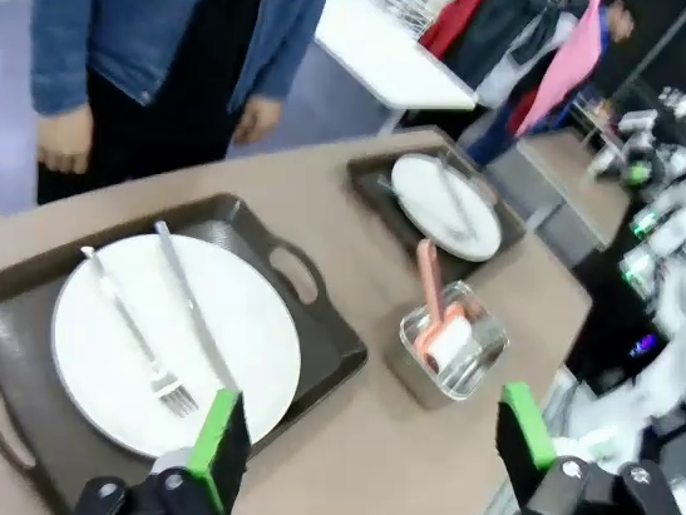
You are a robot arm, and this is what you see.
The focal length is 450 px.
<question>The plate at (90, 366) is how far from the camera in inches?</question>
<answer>14.5 in</answer>
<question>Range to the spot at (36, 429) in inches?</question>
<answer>12.4 in</answer>
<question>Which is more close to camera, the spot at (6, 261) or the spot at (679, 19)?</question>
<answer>the spot at (6, 261)</answer>
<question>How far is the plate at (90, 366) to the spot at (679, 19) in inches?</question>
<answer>189.0 in</answer>
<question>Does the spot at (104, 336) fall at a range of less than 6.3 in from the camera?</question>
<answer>no</answer>
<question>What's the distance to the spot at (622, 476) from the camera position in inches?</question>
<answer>3.2 in</answer>
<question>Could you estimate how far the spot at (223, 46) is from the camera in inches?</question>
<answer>23.2 in</answer>
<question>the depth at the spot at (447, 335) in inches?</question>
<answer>23.2 in</answer>
